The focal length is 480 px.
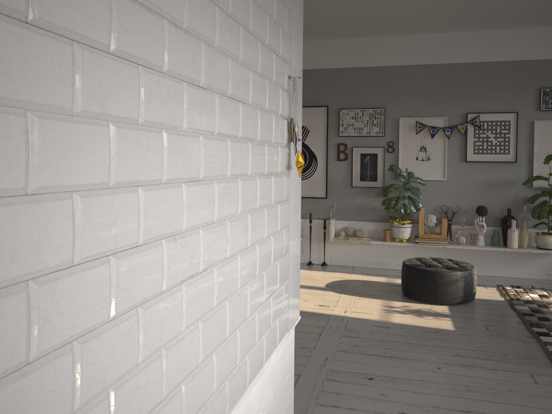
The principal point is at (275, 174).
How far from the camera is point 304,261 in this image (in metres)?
6.48

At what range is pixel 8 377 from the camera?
643mm

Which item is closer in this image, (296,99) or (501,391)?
(296,99)

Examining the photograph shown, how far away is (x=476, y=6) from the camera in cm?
493

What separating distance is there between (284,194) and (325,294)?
10.3 ft

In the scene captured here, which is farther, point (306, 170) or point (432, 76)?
point (306, 170)

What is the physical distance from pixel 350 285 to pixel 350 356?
77.0 inches

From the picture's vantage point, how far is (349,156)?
631cm

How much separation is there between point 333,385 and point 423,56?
4446 millimetres

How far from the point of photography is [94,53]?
796 millimetres

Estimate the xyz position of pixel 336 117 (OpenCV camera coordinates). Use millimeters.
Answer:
(807, -760, 6345)

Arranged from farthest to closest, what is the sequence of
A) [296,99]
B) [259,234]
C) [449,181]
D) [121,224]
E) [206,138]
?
[449,181] → [296,99] → [259,234] → [206,138] → [121,224]

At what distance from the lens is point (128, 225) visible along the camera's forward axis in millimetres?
899

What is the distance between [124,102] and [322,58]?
5749 mm

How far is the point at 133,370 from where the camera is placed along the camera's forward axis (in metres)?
0.94

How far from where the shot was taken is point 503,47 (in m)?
5.79

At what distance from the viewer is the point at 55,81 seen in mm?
708

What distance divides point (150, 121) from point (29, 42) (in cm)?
33

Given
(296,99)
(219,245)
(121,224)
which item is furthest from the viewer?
(296,99)

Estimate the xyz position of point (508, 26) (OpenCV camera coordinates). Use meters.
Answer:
(2.75, -1.75, 5.65)

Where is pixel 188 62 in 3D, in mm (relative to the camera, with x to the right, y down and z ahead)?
(-208, -266, 1133)

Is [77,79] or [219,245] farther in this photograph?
[219,245]

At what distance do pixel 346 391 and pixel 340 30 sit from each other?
4.33 m
